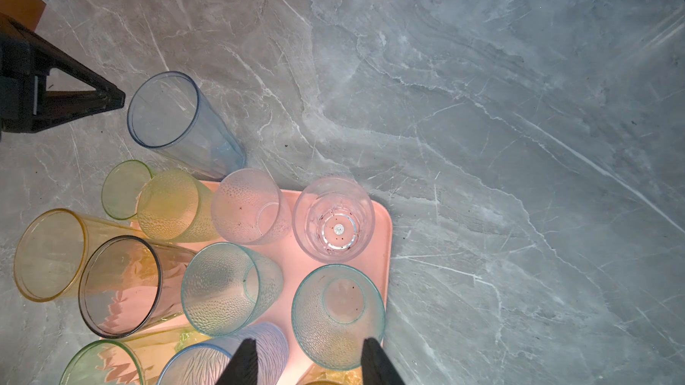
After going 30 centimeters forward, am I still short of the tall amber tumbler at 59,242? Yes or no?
no

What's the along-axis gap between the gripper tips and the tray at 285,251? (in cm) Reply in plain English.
22.6 centimeters forward.

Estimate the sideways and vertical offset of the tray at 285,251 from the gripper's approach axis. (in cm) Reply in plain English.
To center the tray at 285,251 on the tool axis, the gripper moves 4.2 centimeters left and 11.9 centimeters down.

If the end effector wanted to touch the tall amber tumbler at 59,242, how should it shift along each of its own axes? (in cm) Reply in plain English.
It's 25.9 centimeters left, 5.7 centimeters down and 15.2 centimeters forward in the gripper's frame.

